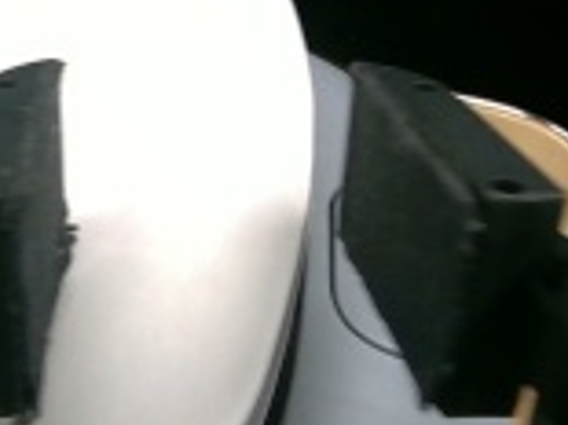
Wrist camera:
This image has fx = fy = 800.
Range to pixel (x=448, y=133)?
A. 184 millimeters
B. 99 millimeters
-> B. 99 millimeters
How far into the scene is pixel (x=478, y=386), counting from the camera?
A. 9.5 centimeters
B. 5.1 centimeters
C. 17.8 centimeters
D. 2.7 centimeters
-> A. 9.5 centimeters
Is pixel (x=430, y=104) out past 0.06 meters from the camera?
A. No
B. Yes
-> B. Yes
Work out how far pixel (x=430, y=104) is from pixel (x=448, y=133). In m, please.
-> 0.010 meters.
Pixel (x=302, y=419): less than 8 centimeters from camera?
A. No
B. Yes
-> A. No
